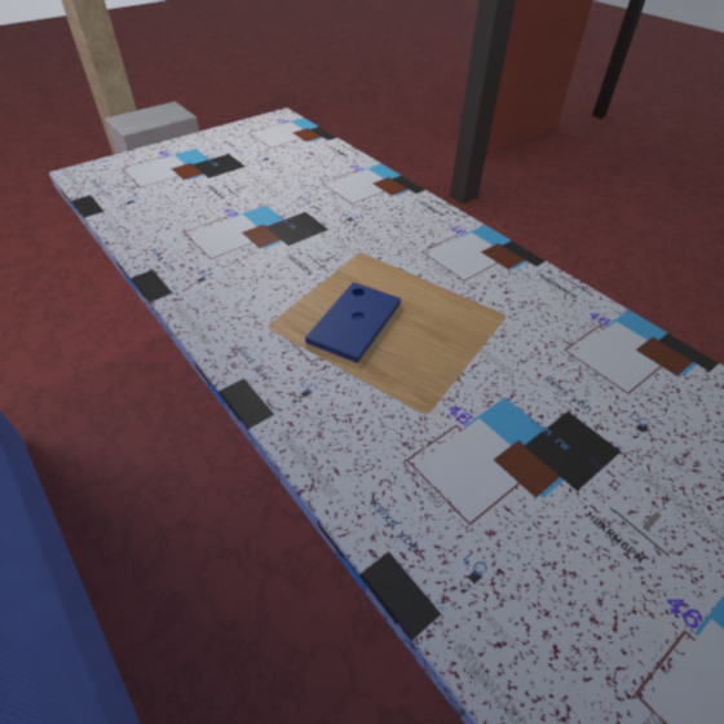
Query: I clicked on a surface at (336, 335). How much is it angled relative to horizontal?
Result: 0 degrees
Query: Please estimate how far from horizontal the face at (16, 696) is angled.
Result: 90 degrees
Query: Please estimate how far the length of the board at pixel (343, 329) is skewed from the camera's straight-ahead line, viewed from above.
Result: 26 degrees
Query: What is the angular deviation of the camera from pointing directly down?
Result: 43 degrees
